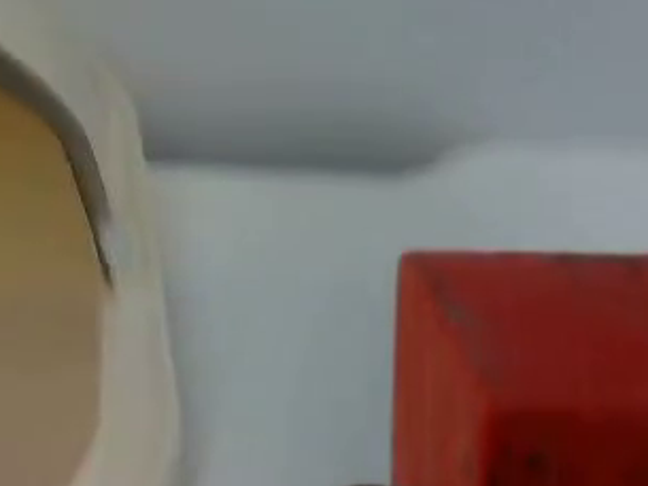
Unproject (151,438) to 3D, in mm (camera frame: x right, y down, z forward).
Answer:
(-55, 63, 413)

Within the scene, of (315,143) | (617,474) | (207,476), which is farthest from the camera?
(315,143)

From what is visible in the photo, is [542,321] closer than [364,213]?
Yes

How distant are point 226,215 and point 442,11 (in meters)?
0.148

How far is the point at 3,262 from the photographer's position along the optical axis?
60.2 cm

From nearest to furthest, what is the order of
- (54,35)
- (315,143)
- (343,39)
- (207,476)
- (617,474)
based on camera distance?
(617,474) < (54,35) < (207,476) < (343,39) < (315,143)

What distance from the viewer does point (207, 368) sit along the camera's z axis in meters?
0.597

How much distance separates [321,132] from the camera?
69.2cm

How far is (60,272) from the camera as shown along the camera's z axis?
0.610 m

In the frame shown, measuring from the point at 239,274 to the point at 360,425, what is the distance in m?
0.106

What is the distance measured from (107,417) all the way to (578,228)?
0.309 meters

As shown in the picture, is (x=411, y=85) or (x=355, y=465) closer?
(x=355, y=465)

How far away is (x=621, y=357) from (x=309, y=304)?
52.3 centimetres

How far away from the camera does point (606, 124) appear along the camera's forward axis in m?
0.668

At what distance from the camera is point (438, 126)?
680 mm

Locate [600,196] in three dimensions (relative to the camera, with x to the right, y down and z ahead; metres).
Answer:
(0.136, -0.023, 0.662)

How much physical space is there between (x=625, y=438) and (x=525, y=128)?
23.47 inches

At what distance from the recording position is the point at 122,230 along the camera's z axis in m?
0.454

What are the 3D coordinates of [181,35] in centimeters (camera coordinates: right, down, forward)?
(-7.2, -10.6, 65.0)

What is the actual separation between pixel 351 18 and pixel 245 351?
6.69 inches

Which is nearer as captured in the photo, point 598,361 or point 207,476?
point 598,361

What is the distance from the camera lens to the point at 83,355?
60.4 centimetres

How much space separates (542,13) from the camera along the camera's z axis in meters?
0.619
